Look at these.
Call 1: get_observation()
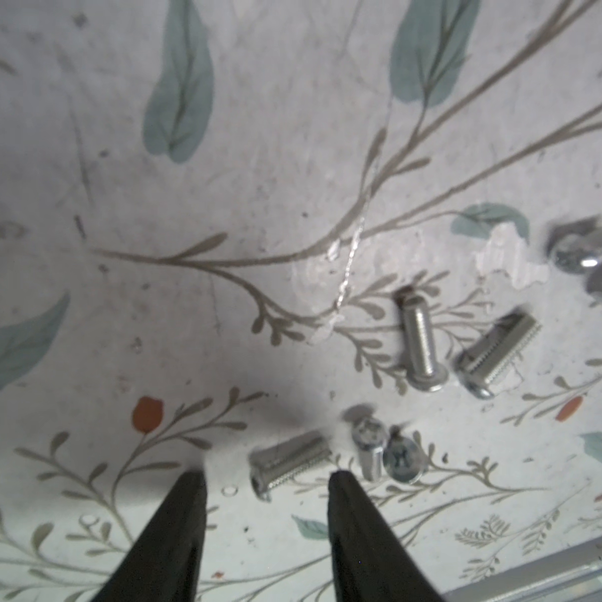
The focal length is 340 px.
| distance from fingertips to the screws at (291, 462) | 0.3 inches |
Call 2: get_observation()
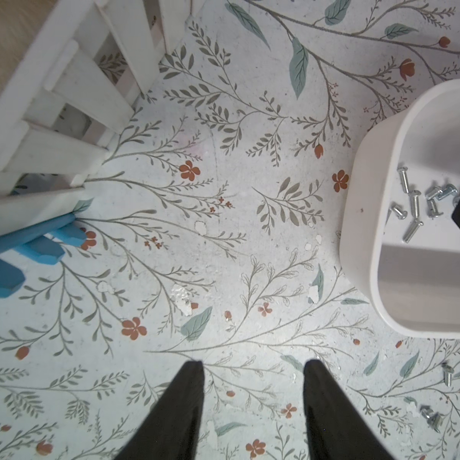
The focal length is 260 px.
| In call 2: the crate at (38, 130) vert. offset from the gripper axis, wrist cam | 3.0 inches up |
